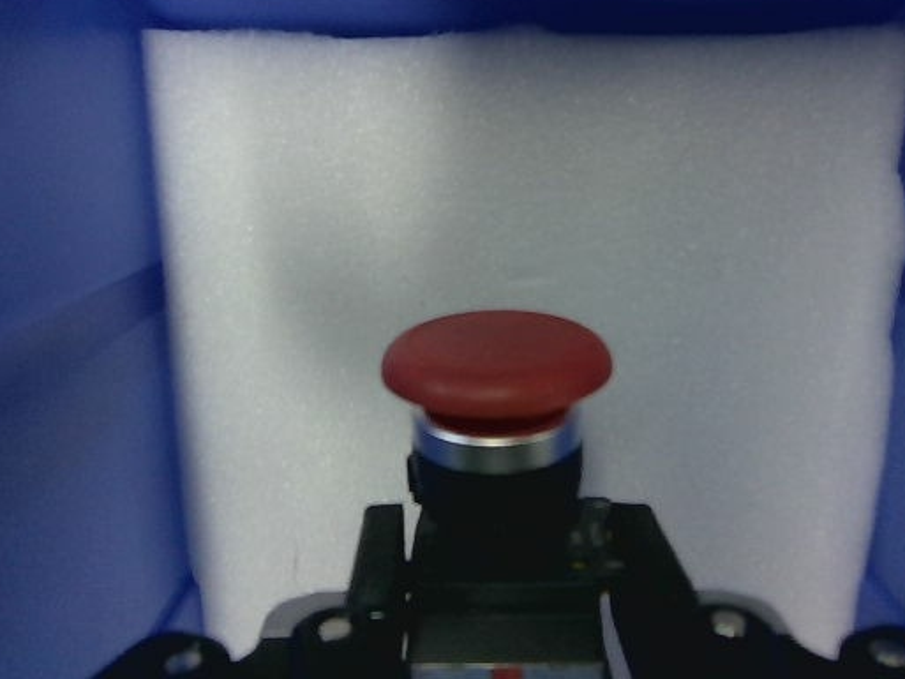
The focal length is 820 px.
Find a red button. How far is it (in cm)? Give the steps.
Position in the image: (484, 371)
Endpoints: (383, 373), (611, 373)
Span in the image = 611 - 383 = 228 px
Real span ≈ 4.2 cm
Distance from the camera = focal length × real span / span in the image = 820 × 4.2 / 228 = 15.1 cm
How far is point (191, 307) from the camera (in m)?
0.194
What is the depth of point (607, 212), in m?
0.189
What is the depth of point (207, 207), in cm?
18.9
